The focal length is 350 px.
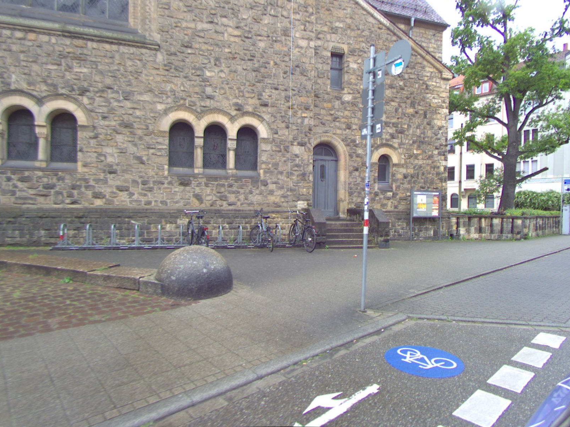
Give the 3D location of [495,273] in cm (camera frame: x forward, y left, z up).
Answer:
(803, -478, -131)

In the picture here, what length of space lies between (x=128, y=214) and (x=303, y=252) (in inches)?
204

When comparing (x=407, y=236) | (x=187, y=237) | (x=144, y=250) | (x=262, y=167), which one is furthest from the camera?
(x=407, y=236)

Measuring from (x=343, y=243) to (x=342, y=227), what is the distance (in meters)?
0.76

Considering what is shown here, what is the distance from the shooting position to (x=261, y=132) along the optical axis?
37.7 ft

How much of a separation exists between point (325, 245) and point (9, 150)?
30.8 ft

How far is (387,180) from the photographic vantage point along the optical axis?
1443 cm

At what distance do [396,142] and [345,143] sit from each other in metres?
2.28

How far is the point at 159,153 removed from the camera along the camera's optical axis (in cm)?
1059

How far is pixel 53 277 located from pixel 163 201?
4734mm

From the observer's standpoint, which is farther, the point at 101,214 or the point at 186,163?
the point at 186,163

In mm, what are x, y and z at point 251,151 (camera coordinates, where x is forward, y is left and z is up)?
(11810, 1110, 2010)

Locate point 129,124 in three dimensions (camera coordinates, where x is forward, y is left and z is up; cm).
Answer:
(1030, 453, 251)

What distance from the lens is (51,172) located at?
32.1ft

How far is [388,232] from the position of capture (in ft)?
46.0

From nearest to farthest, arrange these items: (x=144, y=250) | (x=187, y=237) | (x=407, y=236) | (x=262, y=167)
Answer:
1. (x=144, y=250)
2. (x=187, y=237)
3. (x=262, y=167)
4. (x=407, y=236)

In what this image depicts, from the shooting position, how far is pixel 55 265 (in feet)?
20.4

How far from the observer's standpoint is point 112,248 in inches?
376

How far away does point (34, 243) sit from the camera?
31.6ft

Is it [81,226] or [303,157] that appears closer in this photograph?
[81,226]

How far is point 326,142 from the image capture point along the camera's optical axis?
1364cm

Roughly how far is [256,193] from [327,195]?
3.37 m

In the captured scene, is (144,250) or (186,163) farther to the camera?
(186,163)
